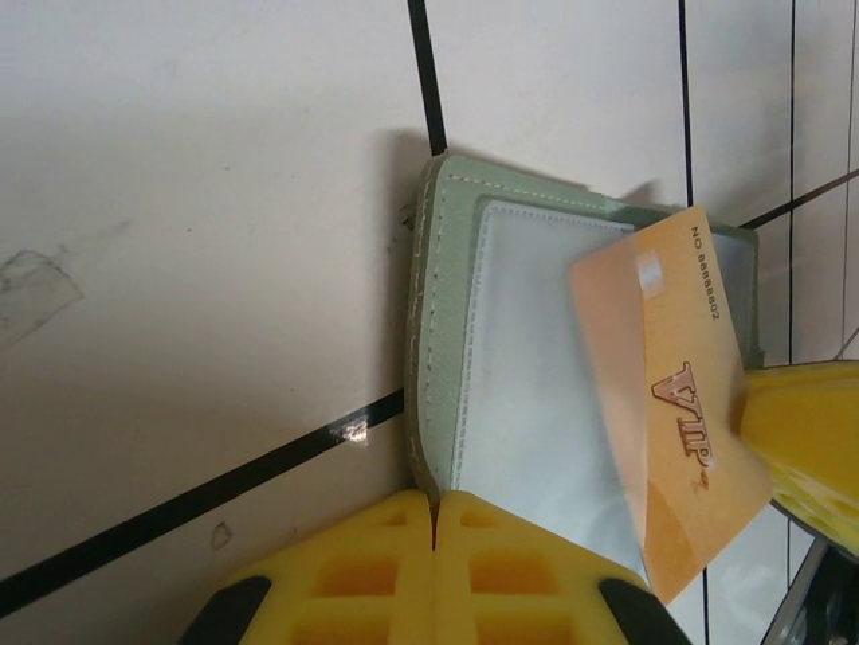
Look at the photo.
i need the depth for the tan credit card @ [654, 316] Depth: 0.123 m.
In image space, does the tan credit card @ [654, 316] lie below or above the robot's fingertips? In the image, the tan credit card @ [654, 316] is above the robot's fingertips.
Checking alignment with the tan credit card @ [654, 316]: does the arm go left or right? Right, that's it.
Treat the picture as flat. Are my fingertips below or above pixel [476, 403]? In the picture, the fingertips are below pixel [476, 403].
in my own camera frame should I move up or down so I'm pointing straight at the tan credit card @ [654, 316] Up.
